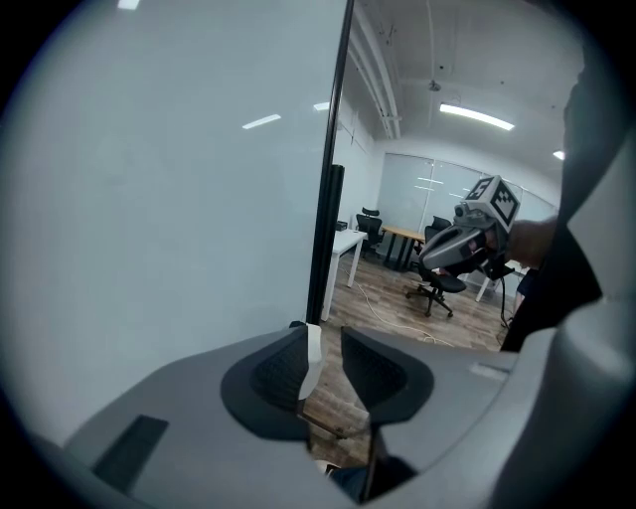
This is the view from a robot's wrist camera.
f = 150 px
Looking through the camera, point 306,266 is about 206 millimetres away.
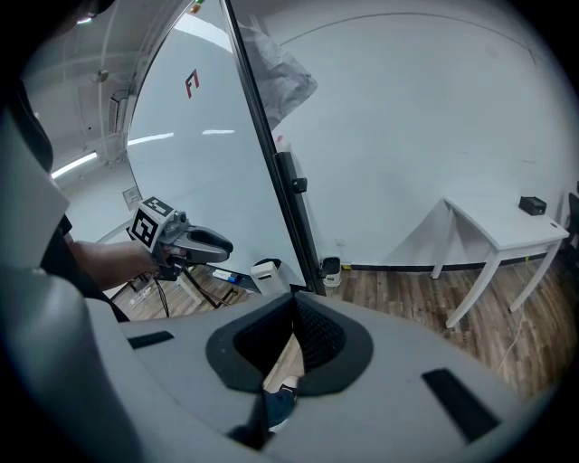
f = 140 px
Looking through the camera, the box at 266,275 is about 291 millimetres away.
